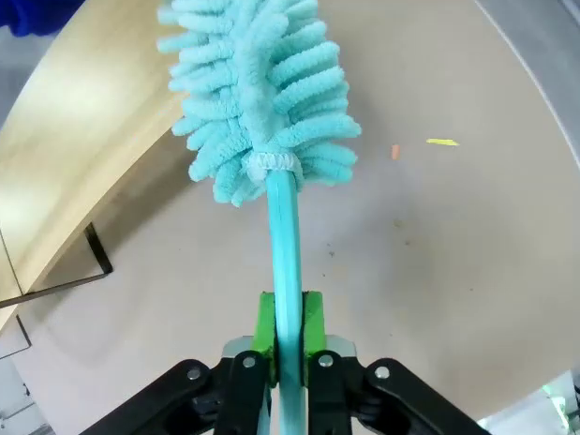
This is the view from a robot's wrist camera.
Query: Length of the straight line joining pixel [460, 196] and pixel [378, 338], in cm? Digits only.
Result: 18.2
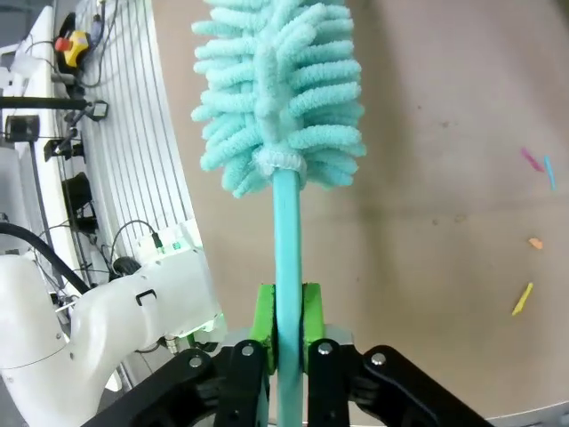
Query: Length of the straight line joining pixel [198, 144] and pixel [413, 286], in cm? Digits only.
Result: 28.1
